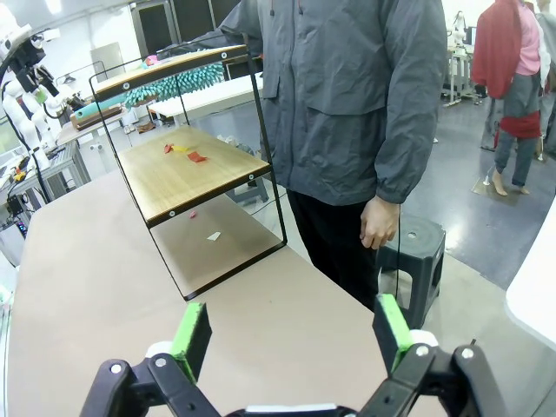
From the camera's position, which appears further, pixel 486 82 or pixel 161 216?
pixel 486 82

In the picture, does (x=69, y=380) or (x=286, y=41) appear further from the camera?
(x=286, y=41)

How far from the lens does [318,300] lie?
449 mm

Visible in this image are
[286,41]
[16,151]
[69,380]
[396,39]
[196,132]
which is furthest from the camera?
[16,151]

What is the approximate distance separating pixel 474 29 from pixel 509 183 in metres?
2.760

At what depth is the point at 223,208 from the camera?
70.7cm

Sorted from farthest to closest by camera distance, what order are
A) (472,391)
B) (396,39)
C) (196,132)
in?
(196,132) → (396,39) → (472,391)

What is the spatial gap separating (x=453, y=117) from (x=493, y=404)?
12.705 feet

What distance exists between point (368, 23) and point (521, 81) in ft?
5.632

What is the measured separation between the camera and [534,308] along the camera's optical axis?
1.074 ft

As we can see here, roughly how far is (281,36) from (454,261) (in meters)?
1.404

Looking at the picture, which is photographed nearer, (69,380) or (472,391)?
(472,391)

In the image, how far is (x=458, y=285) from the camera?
1.321m

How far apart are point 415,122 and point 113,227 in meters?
0.715

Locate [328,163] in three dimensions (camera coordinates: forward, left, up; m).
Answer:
(0.647, -0.106, 0.110)

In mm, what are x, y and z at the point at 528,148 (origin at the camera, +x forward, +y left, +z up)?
(1566, -1662, 450)

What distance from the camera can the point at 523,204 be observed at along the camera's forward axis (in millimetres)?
1687

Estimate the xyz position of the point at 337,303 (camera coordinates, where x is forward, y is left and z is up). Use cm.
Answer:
(43.8, -8.6, -12.7)

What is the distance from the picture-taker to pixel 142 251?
616 mm

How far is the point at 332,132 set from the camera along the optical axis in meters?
0.608

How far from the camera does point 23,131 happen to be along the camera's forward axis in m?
1.620

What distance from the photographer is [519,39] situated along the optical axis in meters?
1.267

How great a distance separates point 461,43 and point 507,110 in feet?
8.484
